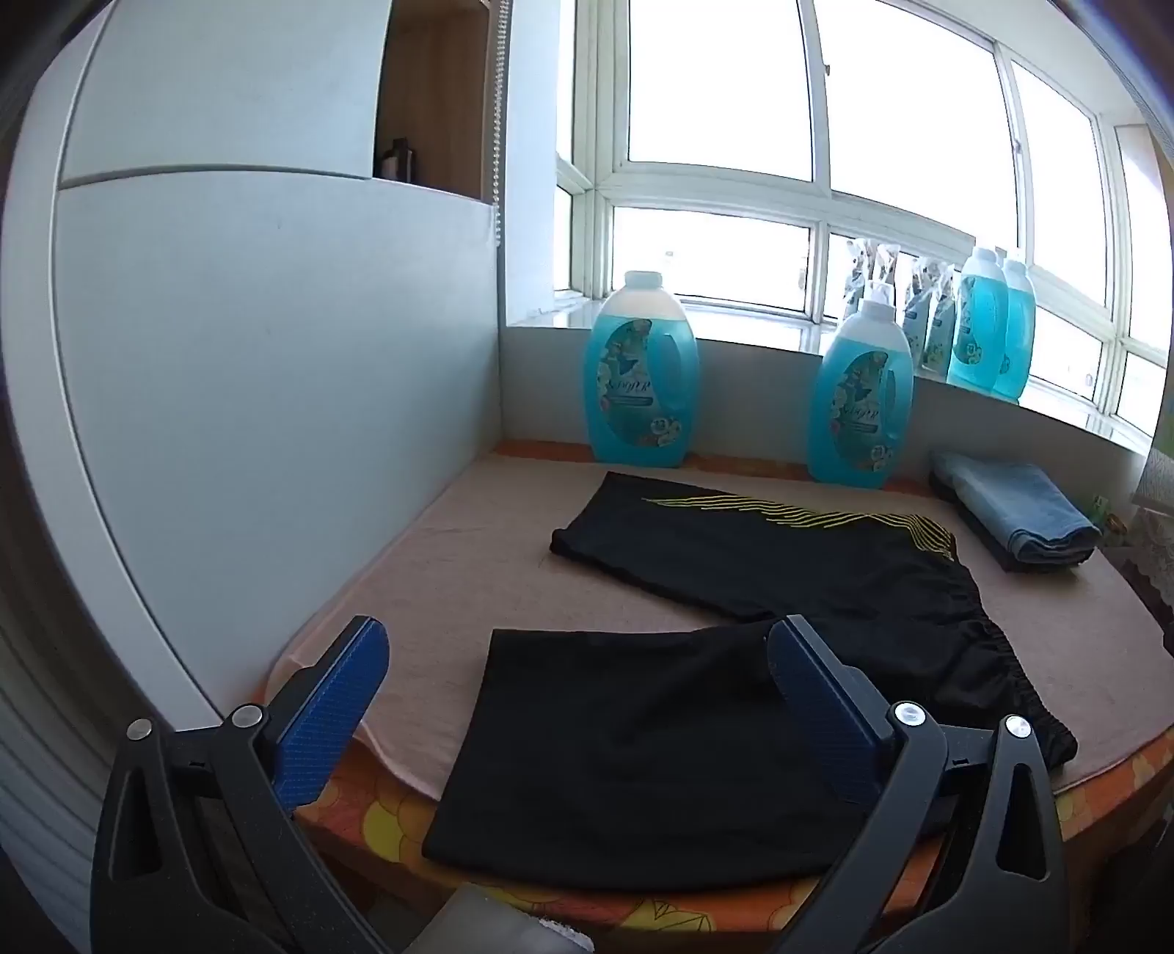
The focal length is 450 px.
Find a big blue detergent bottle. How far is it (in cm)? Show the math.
Location: (642, 362)
Edges: (583, 369), (698, 369)
Span in pixels = 698 − 583 = 115 px
True span ≈ 16.4 cm
Distance from the camera = focal length × true span ÷ span in pixels = 450 × 16.4 ÷ 115 = 64.2 cm
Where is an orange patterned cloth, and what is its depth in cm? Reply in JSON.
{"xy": [368, 809], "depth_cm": 19.5}
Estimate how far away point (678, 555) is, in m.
0.428
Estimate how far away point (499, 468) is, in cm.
62.9
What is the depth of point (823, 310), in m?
1.219
